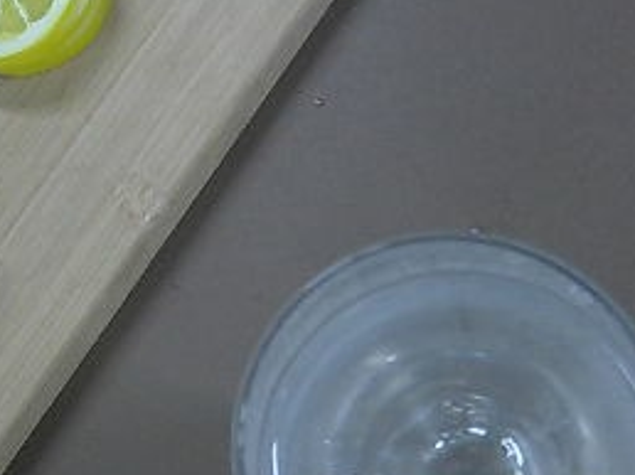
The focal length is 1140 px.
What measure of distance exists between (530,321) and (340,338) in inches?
1.17

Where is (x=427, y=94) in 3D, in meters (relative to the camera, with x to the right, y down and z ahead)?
(0.036, -0.047, 0.385)

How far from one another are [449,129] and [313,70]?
5.1 cm

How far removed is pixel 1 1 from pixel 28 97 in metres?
0.033

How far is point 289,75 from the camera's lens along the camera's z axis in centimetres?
39.5

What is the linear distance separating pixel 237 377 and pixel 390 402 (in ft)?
0.593

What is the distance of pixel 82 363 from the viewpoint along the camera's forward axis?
0.379 meters

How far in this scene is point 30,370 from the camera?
0.365 metres

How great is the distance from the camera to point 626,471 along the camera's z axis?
176mm

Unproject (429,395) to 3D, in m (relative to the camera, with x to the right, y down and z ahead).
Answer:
(0.019, 0.027, 0.194)

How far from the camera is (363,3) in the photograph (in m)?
0.398

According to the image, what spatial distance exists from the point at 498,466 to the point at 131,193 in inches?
8.11

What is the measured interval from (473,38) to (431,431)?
216 mm

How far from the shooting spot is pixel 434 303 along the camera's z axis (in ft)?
0.593

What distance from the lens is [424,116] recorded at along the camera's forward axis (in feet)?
1.259

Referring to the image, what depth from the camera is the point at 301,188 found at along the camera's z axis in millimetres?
384

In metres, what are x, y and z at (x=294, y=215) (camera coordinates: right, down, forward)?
(-0.008, -0.007, 0.381)

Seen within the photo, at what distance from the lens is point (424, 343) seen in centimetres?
18.7
